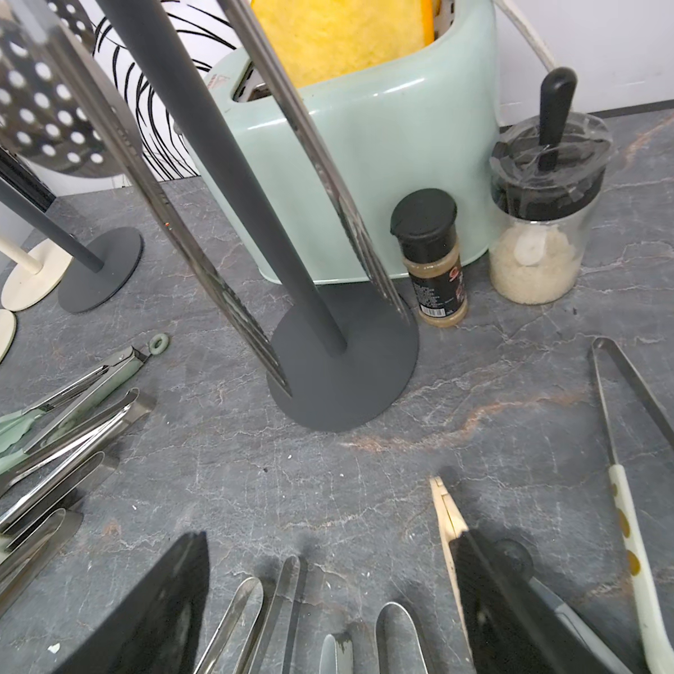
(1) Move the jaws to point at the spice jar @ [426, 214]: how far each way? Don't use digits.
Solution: Two inches right / two inches up.
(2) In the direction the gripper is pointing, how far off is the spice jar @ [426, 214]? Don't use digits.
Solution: Seven inches.
